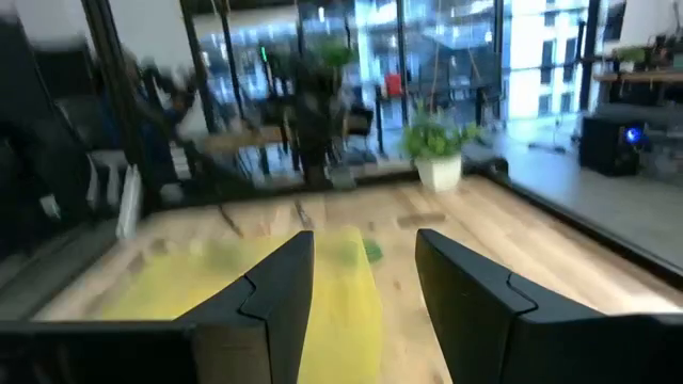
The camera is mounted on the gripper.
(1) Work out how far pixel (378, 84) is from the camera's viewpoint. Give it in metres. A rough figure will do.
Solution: 4.5 meters
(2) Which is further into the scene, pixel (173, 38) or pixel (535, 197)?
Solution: pixel (173, 38)
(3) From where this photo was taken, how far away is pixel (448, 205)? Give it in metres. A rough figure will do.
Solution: 0.6 meters
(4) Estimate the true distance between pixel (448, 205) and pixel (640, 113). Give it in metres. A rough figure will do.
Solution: 3.5 meters
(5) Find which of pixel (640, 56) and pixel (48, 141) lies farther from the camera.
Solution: pixel (640, 56)
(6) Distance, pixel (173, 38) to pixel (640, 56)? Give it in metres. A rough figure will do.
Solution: 4.4 meters
